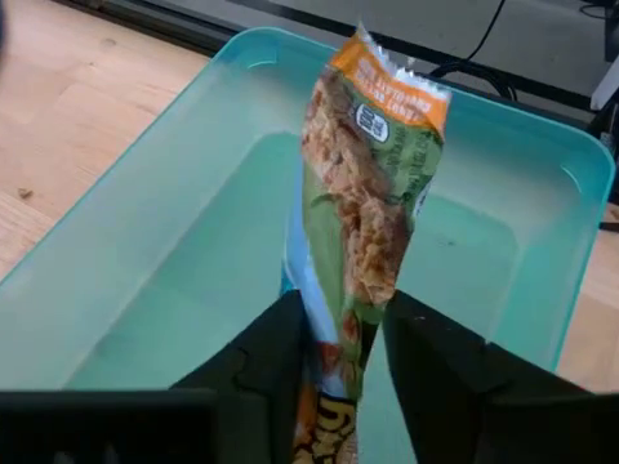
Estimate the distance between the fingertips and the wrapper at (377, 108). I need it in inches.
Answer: 2.0 inches
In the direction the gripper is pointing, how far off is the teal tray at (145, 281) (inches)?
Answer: 4.2 inches
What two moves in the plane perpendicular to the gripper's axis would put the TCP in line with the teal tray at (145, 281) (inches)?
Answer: Left by 3.8 inches and down by 1.8 inches
